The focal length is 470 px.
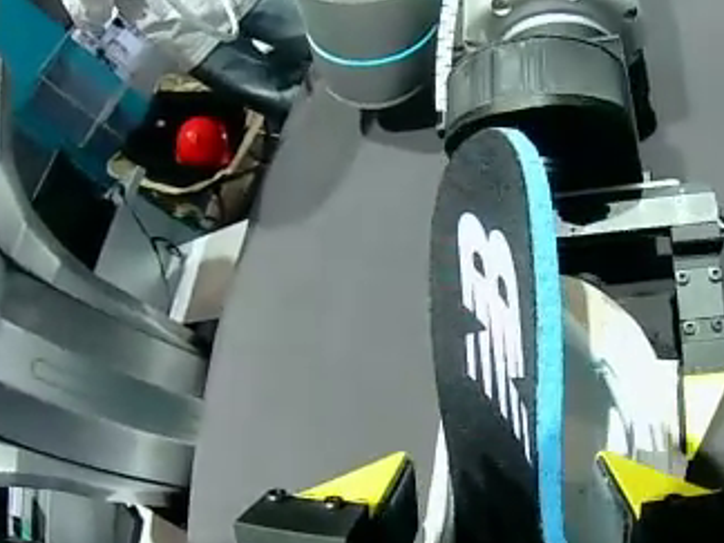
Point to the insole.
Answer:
(499,376)

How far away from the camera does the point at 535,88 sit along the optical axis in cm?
12.8

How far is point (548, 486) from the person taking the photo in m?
0.087

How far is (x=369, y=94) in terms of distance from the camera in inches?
13.69

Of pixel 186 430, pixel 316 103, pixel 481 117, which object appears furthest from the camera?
pixel 186 430

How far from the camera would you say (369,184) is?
0.384m

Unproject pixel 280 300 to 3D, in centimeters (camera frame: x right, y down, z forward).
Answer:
(-6.9, 2.3, 39.2)

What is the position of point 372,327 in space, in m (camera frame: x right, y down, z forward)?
(0.006, 0.037, 0.315)

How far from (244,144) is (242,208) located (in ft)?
0.879

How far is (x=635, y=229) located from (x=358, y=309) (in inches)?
8.07

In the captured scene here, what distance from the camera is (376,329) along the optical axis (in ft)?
1.023

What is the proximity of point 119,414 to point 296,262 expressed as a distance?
0.405 m

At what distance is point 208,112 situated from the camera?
5.987 ft

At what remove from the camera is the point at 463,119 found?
14.6cm

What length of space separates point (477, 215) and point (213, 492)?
0.351m

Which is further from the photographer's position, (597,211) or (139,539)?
(139,539)

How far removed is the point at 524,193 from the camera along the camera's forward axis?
3.83 inches

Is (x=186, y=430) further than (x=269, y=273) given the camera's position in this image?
Yes
